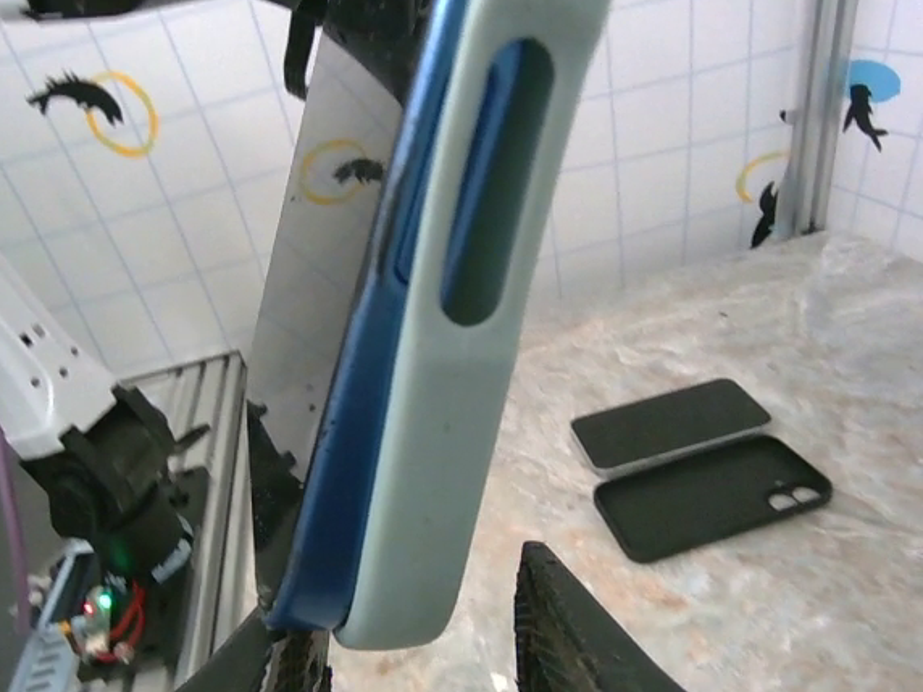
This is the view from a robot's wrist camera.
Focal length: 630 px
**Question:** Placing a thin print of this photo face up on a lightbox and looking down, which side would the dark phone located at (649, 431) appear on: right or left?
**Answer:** Right.

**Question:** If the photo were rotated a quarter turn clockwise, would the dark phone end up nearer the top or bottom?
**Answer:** Bottom.

